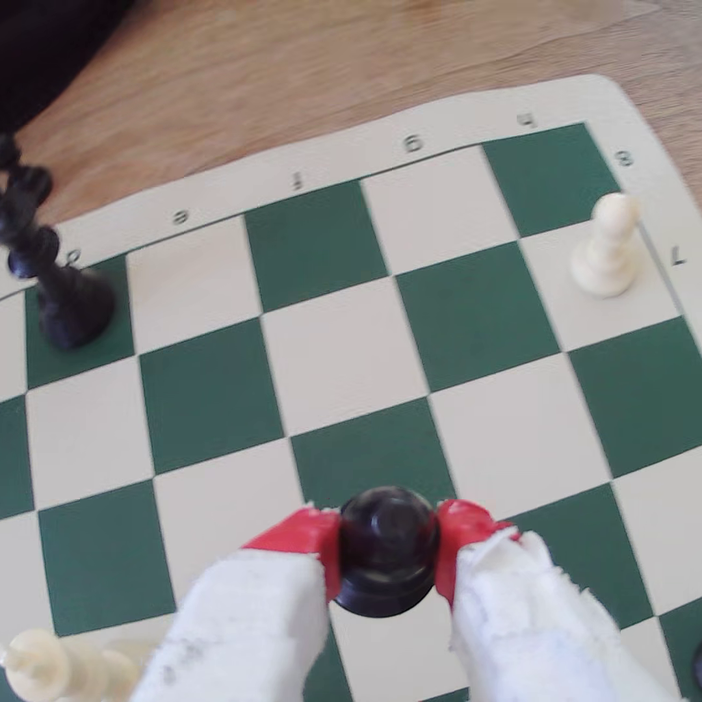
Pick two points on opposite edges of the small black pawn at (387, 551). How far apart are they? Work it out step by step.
Physical size ≈ 1.4 cm
Opposite edges: (340, 549), (436, 555)
Size in pixels = √((436 - 340)² + (555 - 549)²) = 96 px
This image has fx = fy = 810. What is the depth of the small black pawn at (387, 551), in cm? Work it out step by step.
Depth = focal length · physical size / size in pixels = 810 · 1.4 / 96 = 11.8 cm
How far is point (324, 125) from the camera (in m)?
0.249
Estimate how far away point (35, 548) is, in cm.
19.9
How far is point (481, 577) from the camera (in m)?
0.097
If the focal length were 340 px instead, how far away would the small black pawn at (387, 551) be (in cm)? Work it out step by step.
Depth = focal length · physical size / size in pixels = 340 · 1.4 / 96 = 5.0 cm
